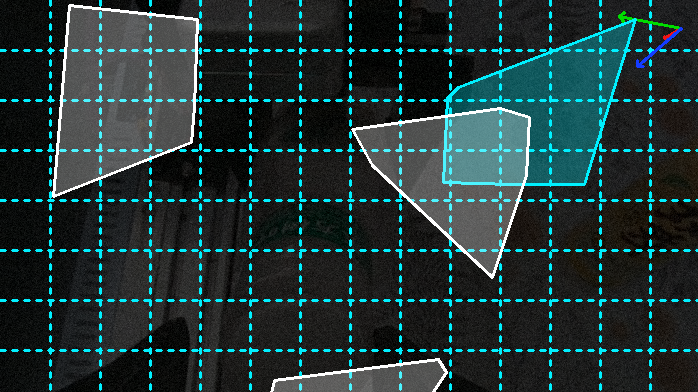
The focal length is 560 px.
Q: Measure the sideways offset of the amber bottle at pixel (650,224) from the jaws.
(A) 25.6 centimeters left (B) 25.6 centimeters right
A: B
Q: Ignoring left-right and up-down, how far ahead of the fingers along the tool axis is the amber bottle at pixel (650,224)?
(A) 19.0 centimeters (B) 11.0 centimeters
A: A
